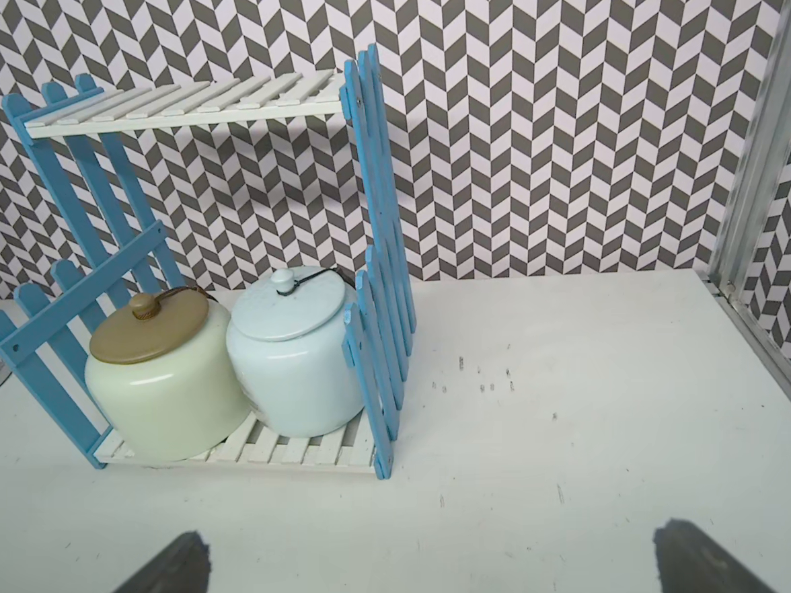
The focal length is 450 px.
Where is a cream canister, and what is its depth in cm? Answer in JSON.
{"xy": [163, 394], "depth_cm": 38.0}
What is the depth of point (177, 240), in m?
0.644
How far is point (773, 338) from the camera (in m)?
0.518
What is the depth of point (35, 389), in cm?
37.9
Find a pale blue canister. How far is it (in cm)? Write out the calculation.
Position in the image: (293, 372)
Opposite edges: (286, 268), (299, 436)
Apparent size = √((299 − 286)² + (436 − 268)²) = 169 px
Physical size ≈ 14.0 cm
Depth = focal length × physical size ÷ apparent size = 450 × 14.0 ÷ 169 = 37.3 cm
